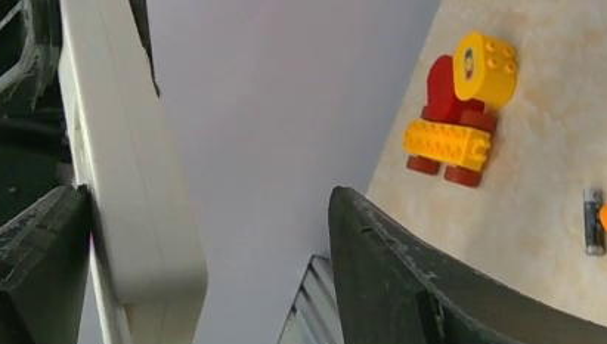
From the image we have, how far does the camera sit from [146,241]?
125mm

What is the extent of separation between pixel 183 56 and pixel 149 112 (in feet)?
1.830

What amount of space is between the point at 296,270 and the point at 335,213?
0.678 m

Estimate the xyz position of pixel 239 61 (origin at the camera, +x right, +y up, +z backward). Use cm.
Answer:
(-7.1, 12.4, -70.1)

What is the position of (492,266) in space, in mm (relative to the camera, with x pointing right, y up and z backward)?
(142, -70, -517)

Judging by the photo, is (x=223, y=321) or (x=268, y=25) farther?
(x=223, y=321)

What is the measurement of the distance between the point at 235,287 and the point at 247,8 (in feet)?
1.110

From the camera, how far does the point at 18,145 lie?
31.8cm

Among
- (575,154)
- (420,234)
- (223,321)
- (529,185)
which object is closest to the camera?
(575,154)

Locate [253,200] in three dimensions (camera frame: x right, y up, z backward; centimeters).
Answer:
(-6.1, -3.2, -76.2)

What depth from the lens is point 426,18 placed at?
743mm

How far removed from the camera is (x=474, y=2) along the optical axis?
0.621 metres

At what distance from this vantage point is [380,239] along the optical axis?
0.110m

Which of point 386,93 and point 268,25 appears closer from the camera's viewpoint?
point 268,25

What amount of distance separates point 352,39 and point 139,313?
63.6 cm

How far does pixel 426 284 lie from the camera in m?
0.093

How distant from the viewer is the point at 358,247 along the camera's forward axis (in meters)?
0.121

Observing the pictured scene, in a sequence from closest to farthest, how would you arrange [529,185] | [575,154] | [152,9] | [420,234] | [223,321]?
[575,154] → [529,185] → [420,234] → [152,9] → [223,321]

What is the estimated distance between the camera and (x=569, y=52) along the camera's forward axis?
49.1cm

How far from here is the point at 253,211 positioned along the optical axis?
767 mm

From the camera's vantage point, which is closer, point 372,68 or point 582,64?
point 582,64

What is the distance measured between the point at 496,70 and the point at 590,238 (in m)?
0.162

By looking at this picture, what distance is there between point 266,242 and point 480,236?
31.3 centimetres
